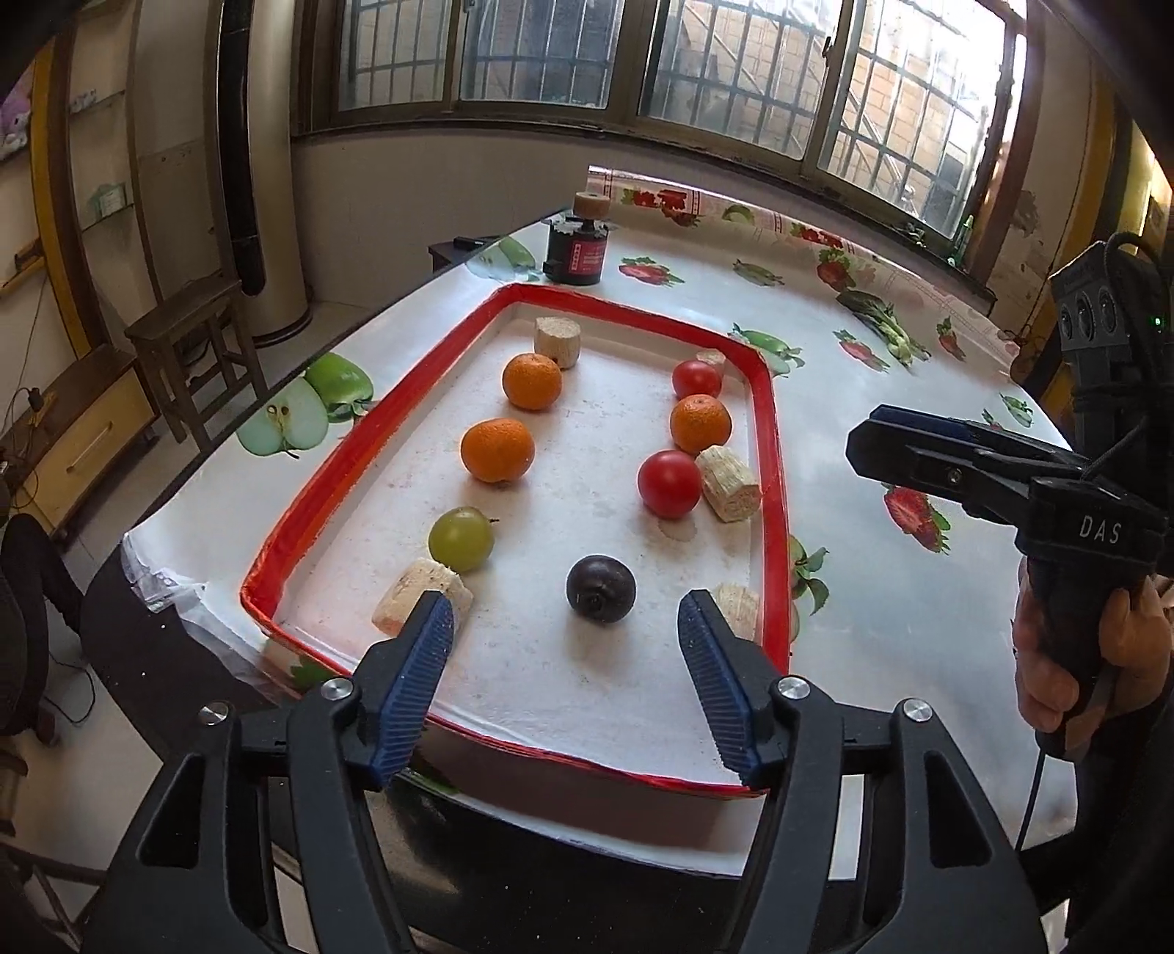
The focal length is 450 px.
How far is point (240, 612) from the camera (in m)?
0.153
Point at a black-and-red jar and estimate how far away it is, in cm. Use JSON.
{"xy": [578, 254], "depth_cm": 39.4}
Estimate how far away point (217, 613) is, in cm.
14.7
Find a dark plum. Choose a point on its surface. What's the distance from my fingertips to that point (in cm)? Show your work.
Where the fingertips would meet: pixel (563, 599), depth ≈ 13.1 cm
Dark plum: pixel (600, 589), depth ≈ 16.9 cm
Forward = object depth − fingertip depth = 16.9 − 13.1 = 3.8 cm
Right of the fingertips ≈ 1.4 cm
Down from the fingertips ≈ 0.6 cm
Total distance = √(forward² + right² + down²) = √(3.8² + 1.4² + 0.6²) = 4.1 cm
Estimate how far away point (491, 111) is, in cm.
121.8
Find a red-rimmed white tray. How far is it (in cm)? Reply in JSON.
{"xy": [769, 456], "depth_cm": 24.4}
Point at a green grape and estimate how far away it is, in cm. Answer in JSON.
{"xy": [461, 538], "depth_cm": 17.7}
